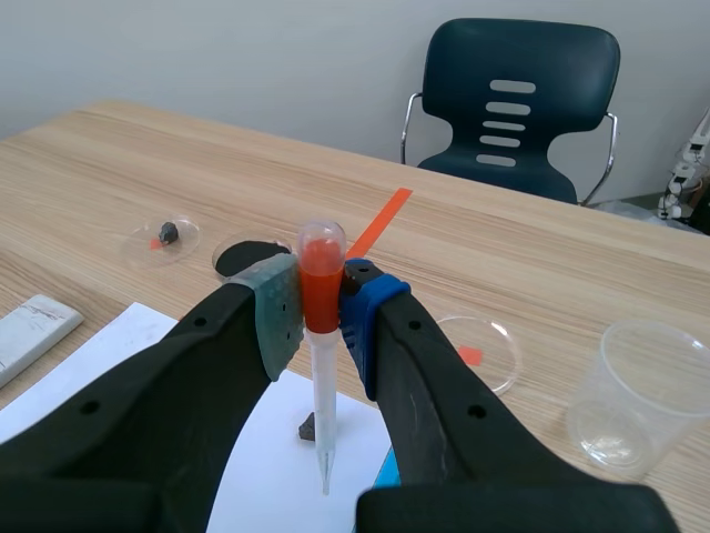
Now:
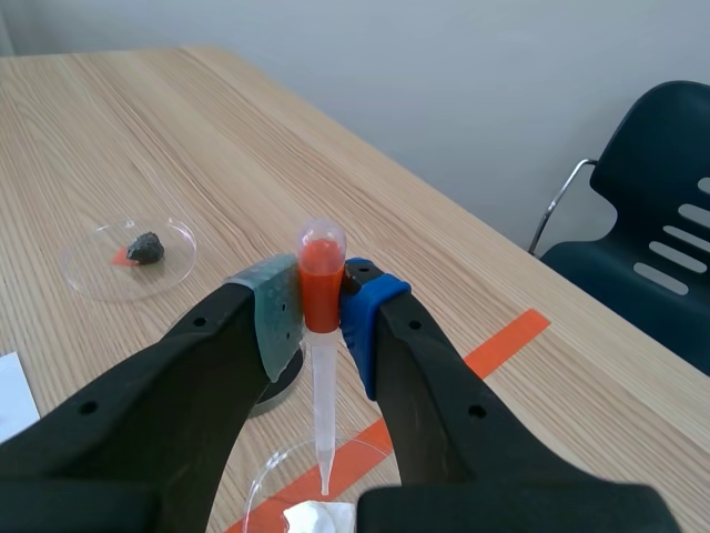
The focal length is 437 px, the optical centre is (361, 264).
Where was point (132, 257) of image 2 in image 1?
[164, 239]
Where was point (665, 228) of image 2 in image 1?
[484, 124]
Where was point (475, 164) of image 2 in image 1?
[339, 124]
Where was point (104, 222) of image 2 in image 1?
[128, 232]
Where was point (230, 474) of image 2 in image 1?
hidden
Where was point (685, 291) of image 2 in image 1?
[513, 163]
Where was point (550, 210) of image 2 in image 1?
[404, 139]
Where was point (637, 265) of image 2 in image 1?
[478, 157]
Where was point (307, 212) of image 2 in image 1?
[248, 184]
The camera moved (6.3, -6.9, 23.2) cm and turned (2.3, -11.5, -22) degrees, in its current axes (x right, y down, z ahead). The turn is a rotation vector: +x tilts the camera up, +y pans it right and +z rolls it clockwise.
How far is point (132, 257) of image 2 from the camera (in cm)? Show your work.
Same point in image 1: (164, 239)
Lens distortion: small
Without the rotation = (164, 239) rotated by (-2.3, 11.5, 22) degrees = (279, 206)
Parallax in x = 279 − 132 = 147 px
Pixels from centre = 279 − 361 = -82 px
Depth = (focal length × move right − pixels from centre × move ahead) ÷ parallax = (437 × 6.3 − (-82) × 23.2) ÷ 147 = (2753.1 − (-1902.4)) ÷ 147 = 4655.5 ÷ 147 = 31.7 cm
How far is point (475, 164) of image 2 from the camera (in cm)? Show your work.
Same point in image 1: (339, 124)
Lens distortion: small
Without the rotation = (339, 124) rotated by (-2.3, 11.5, 22) degrees = (476, 159)
Parallax in y = 159 − 164 = -5 px, too small to triangulate
Depth ≈ 99.2 cm
